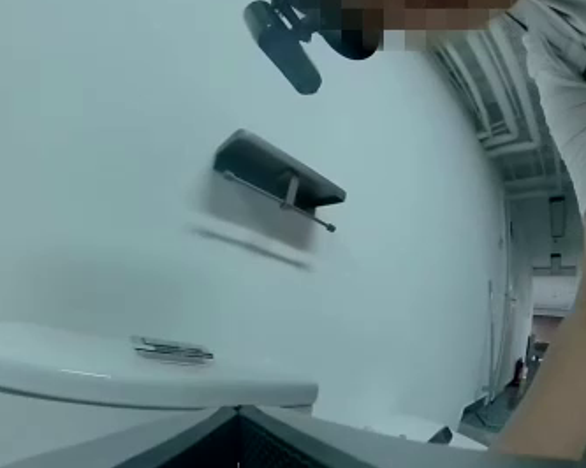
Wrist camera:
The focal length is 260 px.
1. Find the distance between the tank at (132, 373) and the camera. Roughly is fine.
roughly 6 inches
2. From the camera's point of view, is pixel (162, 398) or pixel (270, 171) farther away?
pixel (270, 171)
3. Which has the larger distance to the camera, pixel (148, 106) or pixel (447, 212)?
pixel (447, 212)
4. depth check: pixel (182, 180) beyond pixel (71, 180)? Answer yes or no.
yes
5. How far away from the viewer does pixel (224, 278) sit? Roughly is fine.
roughly 19 inches
